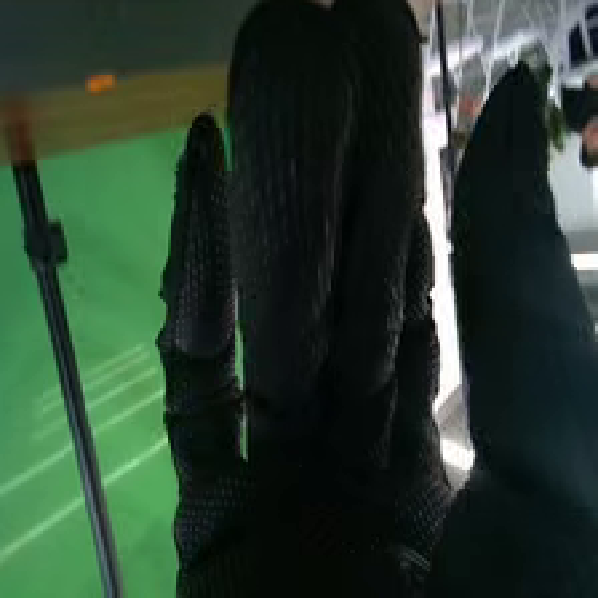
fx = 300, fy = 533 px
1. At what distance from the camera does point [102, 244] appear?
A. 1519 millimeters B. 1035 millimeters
B
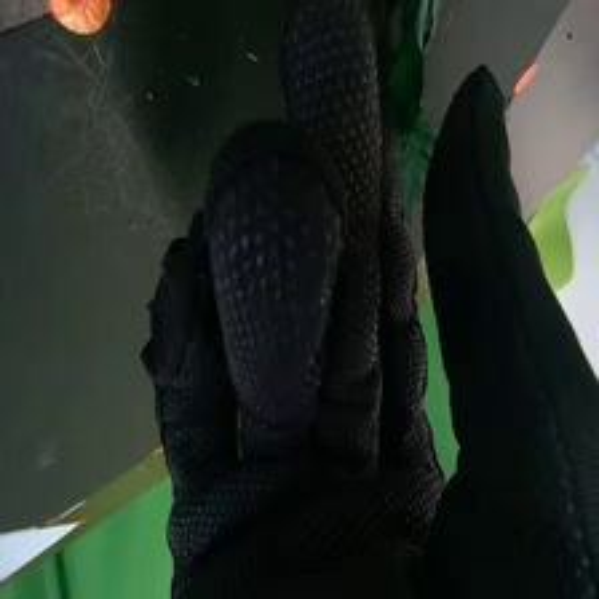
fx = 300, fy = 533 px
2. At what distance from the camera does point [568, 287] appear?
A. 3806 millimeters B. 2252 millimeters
B
